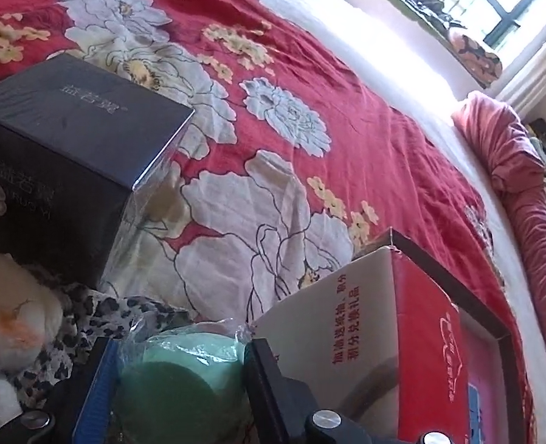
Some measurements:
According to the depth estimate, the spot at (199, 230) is one hundred ninety-nine millimetres from the camera.
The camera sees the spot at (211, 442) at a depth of one hundred four millimetres.
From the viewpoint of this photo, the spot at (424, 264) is two hundred eighty-nine millimetres away.
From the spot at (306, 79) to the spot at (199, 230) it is three hundred thirty-four millimetres.
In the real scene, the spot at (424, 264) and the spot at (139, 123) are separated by two hundred forty-three millimetres, point to point.
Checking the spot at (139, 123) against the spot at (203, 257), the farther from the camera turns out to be the spot at (203, 257).
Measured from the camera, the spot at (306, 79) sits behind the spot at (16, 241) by three hundred thirty-nine millimetres.
